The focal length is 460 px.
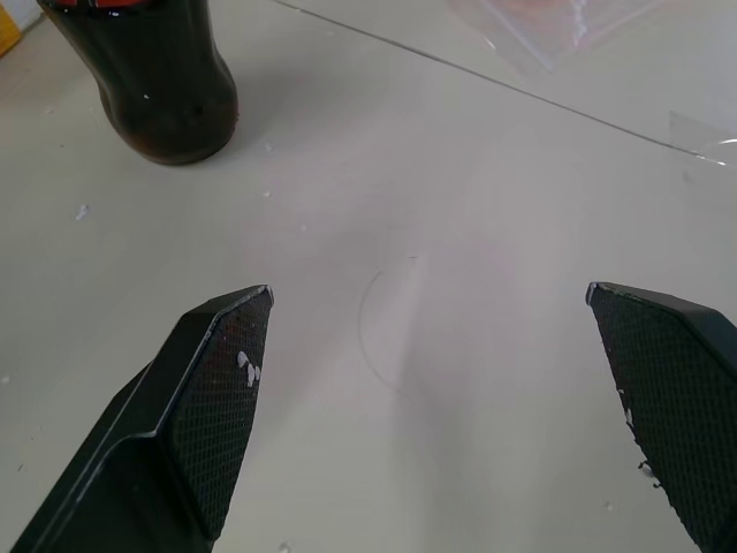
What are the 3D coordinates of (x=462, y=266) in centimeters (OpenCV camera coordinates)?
(4.0, -0.4, 18.9)

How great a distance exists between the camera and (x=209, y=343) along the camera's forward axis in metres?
0.069

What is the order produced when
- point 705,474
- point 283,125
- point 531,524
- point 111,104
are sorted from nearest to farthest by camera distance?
point 705,474 < point 531,524 < point 111,104 < point 283,125

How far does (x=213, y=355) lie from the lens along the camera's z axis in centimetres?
7.0

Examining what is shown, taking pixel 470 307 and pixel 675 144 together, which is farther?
pixel 675 144

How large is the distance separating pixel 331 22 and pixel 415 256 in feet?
0.492

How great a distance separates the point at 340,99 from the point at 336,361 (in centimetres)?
13.2

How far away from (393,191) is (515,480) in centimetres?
12.4

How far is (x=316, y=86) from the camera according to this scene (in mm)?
228

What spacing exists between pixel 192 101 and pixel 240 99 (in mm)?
40

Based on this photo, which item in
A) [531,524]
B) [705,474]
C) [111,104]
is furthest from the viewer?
[111,104]

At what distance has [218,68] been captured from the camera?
0.621 ft

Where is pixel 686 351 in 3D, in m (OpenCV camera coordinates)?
(0.049, 0.012, 0.069)

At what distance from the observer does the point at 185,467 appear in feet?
0.199

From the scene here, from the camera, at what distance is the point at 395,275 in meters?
0.186

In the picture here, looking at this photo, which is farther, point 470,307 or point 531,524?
point 470,307

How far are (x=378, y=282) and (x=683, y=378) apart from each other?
12.3 centimetres

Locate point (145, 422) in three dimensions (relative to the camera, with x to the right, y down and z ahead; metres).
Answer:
(-0.028, 0.018, 0.057)

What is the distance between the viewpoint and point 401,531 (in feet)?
0.467

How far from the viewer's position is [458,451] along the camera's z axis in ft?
0.510

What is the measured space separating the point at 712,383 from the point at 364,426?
11.2cm

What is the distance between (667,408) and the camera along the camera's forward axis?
0.241ft

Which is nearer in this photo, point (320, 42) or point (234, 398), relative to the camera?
point (234, 398)
